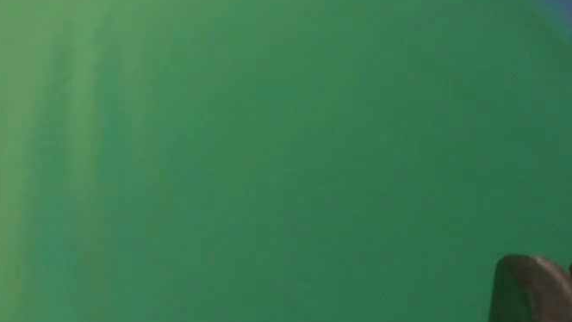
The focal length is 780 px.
The distance from the camera to the point at (327, 304) is 20 inches.
Straight-line distance, the point at (327, 304) to the point at (224, 151): 5 inches.
Straight-line distance, the point at (403, 142) to the point at (288, 258): 5 inches.
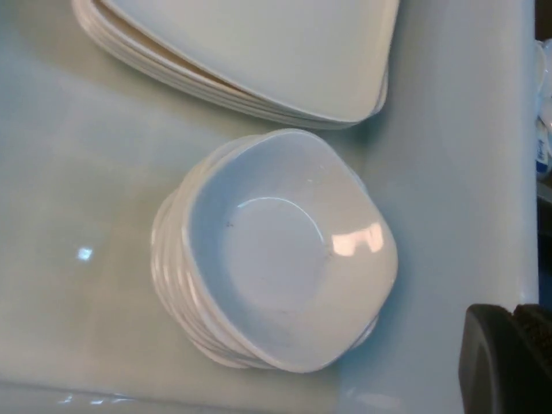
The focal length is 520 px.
The distance from the camera to the point at (23, 102) is 13 inches.
Straight-line distance, the point at (3, 85) to the point at (325, 364): 10 inches.
Straight-line distance, the point at (201, 246) to the point at (192, 371): 4 inches.
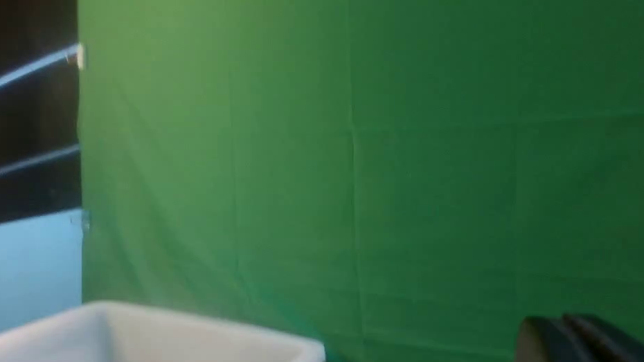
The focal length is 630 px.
The distance from the camera to the point at (467, 257) is 28 inches.
Straight-line distance, the point at (181, 240) to the point at (422, 203): 15 inches.
Straight-line distance, the point at (196, 78) to the point at (210, 154): 4 inches.
